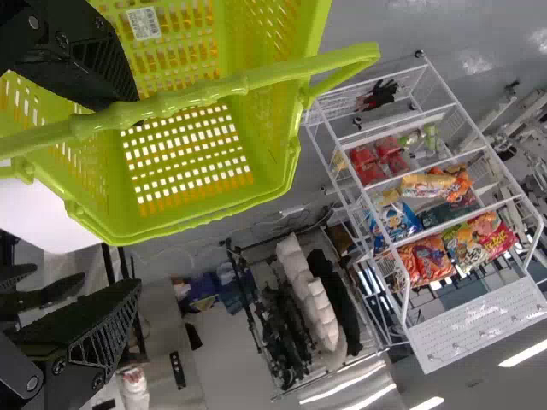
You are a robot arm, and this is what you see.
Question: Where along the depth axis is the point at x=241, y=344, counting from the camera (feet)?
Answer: 15.0

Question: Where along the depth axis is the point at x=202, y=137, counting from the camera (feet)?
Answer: 1.6

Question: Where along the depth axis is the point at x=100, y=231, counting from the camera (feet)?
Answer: 1.3

